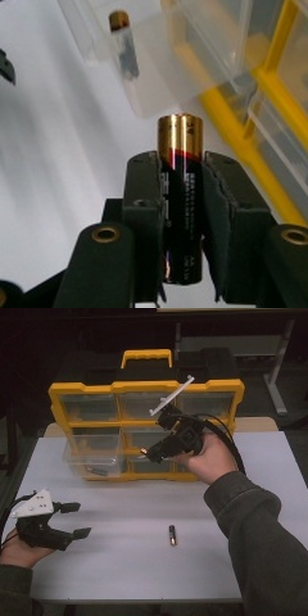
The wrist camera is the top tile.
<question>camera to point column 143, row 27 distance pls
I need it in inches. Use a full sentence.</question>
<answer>Point column 143, row 27 has a depth from the camera of 5.9 inches.</answer>
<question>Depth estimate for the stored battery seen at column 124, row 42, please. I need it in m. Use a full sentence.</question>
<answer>In camera coordinates, the stored battery seen at column 124, row 42 has a depth of 0.151 metres.</answer>
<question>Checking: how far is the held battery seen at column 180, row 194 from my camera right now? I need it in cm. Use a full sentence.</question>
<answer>The depth of the held battery seen at column 180, row 194 is 9.8 centimetres.</answer>
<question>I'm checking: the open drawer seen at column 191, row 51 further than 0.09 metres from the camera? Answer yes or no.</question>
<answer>Yes</answer>
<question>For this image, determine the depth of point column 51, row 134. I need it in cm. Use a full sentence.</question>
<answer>The camera is separated from point column 51, row 134 by 35.2 centimetres.</answer>
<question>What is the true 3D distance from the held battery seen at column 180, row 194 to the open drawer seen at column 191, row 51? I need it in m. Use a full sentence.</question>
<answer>The real-world distance between the held battery seen at column 180, row 194 and the open drawer seen at column 191, row 51 is approximately 0.104 metres.</answer>
